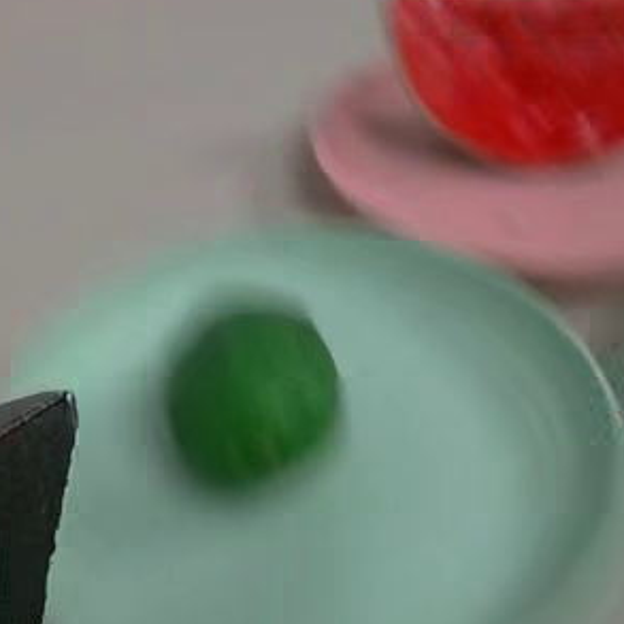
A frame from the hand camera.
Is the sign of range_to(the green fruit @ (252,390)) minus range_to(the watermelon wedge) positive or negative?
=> negative
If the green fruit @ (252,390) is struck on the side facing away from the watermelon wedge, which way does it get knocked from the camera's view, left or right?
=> right
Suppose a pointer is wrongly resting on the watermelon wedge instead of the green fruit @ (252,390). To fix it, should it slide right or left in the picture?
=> left
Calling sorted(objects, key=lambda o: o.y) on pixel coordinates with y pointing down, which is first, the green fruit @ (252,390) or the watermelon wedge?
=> the watermelon wedge
